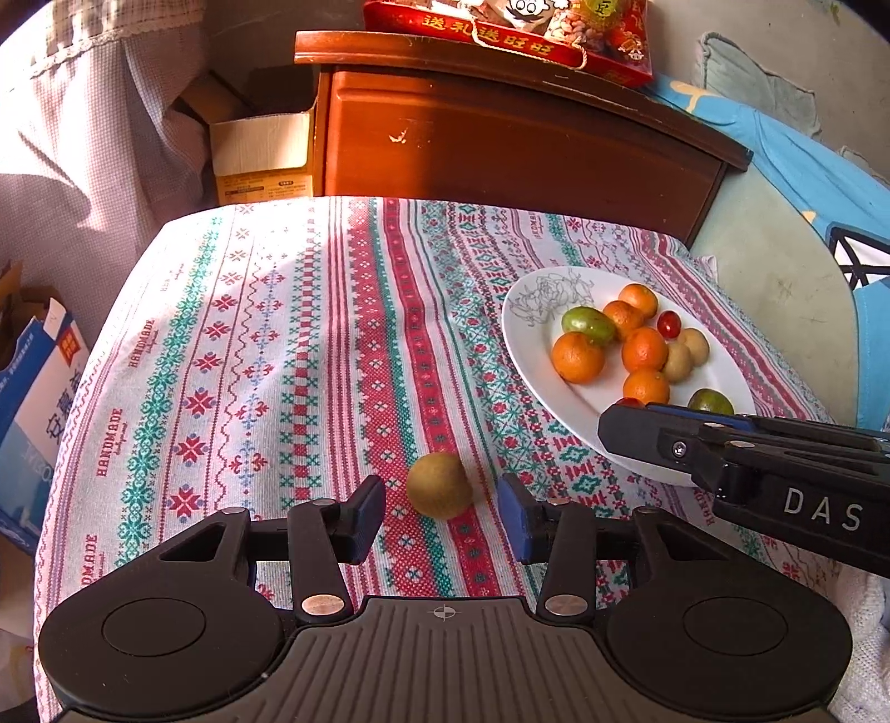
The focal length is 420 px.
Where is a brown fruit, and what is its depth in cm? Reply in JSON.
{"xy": [438, 485], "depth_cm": 16.4}
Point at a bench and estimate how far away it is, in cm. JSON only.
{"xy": [251, 333], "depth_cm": 22.9}
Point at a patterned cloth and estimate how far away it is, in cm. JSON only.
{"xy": [267, 357], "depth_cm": 21.8}
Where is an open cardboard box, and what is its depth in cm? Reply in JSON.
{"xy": [261, 150], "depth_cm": 39.6}
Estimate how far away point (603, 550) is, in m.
0.089
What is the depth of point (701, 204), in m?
0.404
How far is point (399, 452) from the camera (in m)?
0.196
